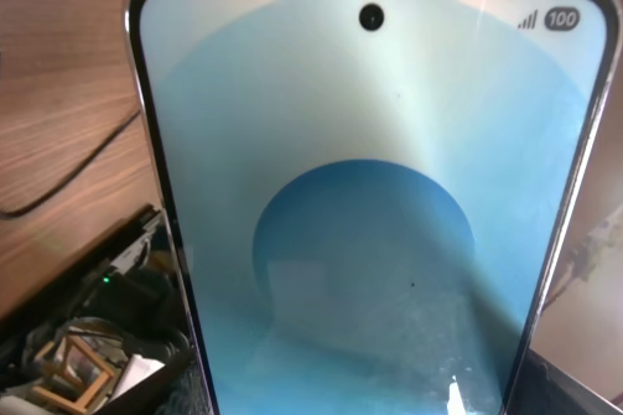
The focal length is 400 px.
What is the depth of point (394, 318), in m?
0.078
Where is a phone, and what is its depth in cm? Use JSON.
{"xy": [370, 125], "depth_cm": 6.2}
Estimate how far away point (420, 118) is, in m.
0.062
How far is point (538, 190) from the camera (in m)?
0.067
